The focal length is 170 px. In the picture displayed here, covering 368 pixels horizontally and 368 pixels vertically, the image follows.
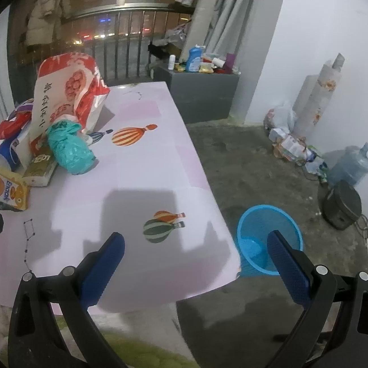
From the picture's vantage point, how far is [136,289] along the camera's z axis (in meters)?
0.161

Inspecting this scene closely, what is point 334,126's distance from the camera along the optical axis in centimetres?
102.0

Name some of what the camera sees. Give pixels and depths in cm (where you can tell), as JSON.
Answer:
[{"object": "grey cabinet", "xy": [201, 91], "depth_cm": 113.4}, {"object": "water jug", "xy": [351, 164]}, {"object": "blue mesh bin", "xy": [254, 248]}]

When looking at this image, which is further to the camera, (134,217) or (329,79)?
(329,79)

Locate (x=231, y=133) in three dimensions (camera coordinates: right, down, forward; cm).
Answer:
(37.4, -40.3, 132.4)

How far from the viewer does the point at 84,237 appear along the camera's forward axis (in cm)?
19.1

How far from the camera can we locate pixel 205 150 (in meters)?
1.145

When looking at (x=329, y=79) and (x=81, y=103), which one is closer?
(x=81, y=103)

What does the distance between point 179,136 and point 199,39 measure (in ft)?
4.373

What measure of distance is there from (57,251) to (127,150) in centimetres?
20.7

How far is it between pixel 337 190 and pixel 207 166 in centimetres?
86.4

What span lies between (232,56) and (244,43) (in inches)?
11.08

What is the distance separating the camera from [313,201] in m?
0.949

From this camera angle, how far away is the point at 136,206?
0.753ft

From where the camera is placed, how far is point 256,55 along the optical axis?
40.46 inches

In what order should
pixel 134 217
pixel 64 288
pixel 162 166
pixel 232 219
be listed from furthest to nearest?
pixel 232 219, pixel 162 166, pixel 134 217, pixel 64 288

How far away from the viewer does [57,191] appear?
22.8cm

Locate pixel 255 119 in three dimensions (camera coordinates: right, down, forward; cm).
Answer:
(64.4, -59.2, 142.5)
